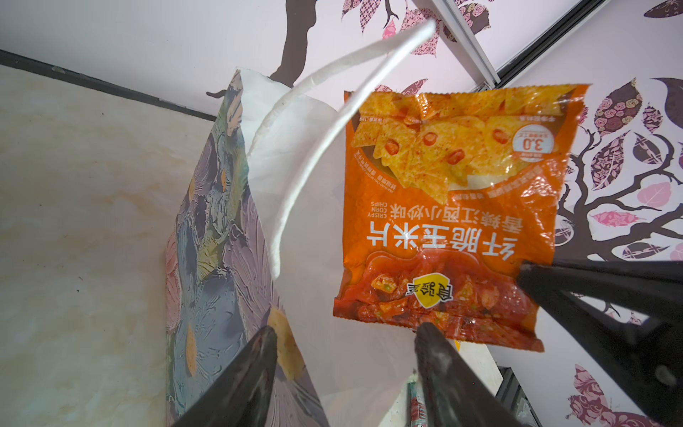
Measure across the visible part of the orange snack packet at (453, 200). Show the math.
Real size ≈ 12.3 cm
Opposite edges: (345, 182), (555, 218)
Size in pixels = √((555 - 345)² + (218 - 182)²) = 213 px
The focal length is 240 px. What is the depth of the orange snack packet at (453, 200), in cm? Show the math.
Distance = focal length · real size / size in pixels = 240 · 12.3 / 213 = 13.9 cm
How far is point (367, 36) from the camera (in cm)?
53.5
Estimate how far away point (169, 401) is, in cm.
23.9
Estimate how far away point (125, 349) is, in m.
0.252
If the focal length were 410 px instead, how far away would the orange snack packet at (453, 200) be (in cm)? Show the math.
Distance = focal length · real size / size in pixels = 410 · 12.3 / 213 = 23.7 cm
